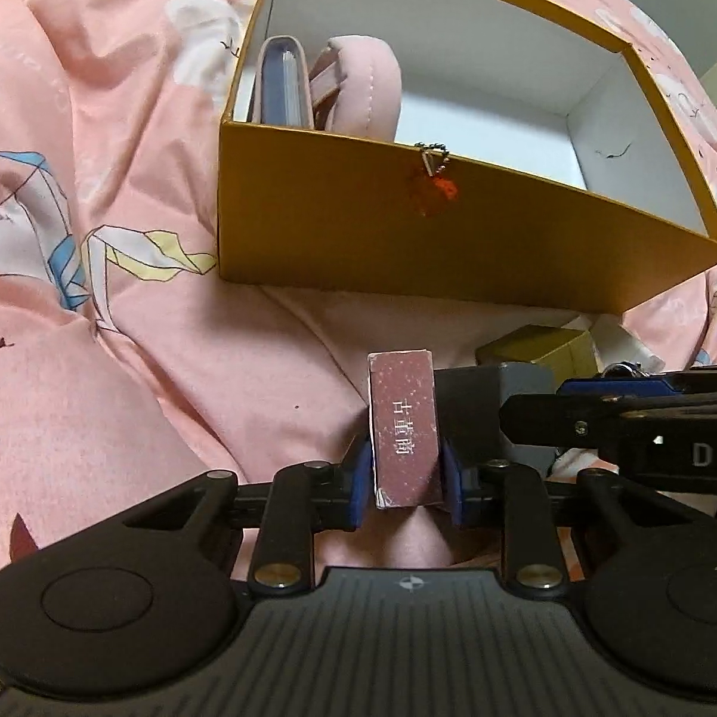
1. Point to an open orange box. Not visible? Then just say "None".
x=467, y=240
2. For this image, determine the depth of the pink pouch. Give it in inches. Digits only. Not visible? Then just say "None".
5.6
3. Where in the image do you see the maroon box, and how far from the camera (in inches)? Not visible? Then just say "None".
x=405, y=430, 5.3 inches
